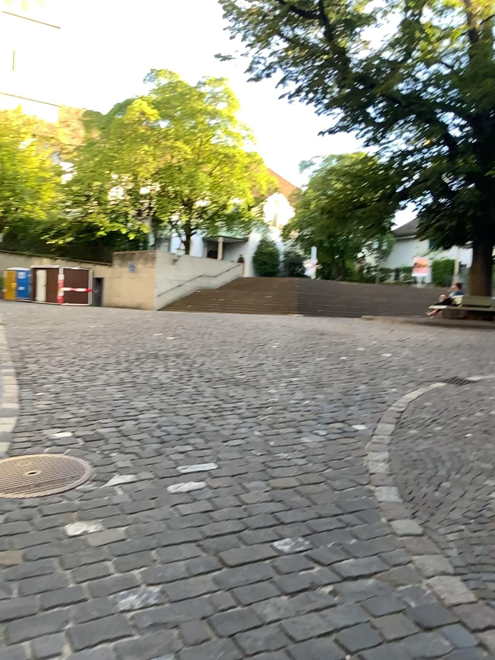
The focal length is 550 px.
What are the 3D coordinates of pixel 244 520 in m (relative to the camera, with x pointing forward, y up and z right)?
(2.91, -1.05, -0.01)

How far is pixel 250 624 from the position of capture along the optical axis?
82.0 inches

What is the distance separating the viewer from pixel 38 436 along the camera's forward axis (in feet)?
13.5

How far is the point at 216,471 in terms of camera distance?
3.56 m

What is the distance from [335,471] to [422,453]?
2.63 ft

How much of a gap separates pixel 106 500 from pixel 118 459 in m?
0.64

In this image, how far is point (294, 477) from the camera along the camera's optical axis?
3578 millimetres

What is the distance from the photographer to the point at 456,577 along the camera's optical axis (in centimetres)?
248

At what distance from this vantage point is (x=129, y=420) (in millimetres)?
4574

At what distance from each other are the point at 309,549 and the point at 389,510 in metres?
0.71

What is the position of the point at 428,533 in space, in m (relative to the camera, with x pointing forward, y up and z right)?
(2.89, -1.11, 0.96)

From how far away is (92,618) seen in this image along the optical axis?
2059 millimetres

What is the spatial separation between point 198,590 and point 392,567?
925 mm

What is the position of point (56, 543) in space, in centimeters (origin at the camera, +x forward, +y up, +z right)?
(258, -104, -89)

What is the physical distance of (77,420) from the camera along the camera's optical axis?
4.52 meters

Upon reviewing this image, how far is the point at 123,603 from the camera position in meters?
2.16
